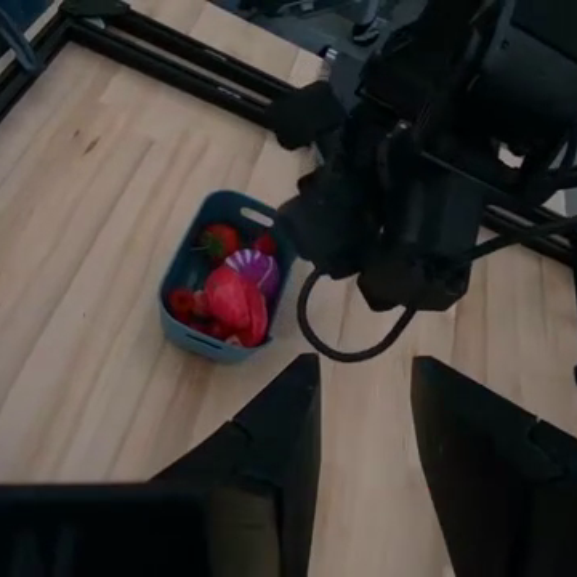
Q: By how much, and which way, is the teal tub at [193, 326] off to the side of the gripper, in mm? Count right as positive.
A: -122
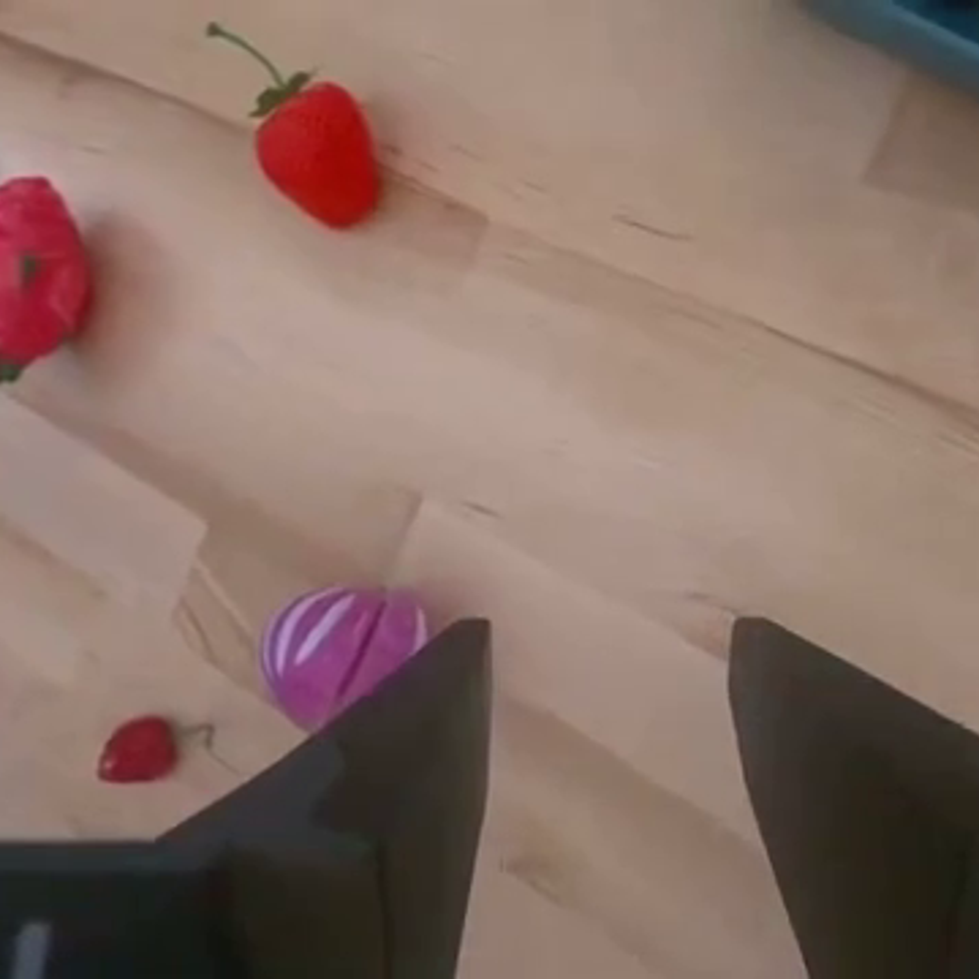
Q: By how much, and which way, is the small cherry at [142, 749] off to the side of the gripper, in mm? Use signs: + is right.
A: -153
